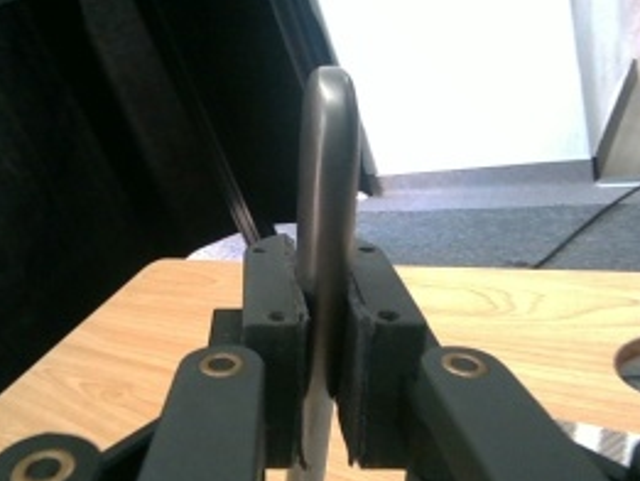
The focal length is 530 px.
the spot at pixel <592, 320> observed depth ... 0.36 m
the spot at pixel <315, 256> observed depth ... 0.09 m
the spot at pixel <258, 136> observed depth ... 1.49 m
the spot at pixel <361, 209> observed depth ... 2.04 m
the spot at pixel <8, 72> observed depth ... 1.18 m
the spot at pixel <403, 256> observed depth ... 1.67 m
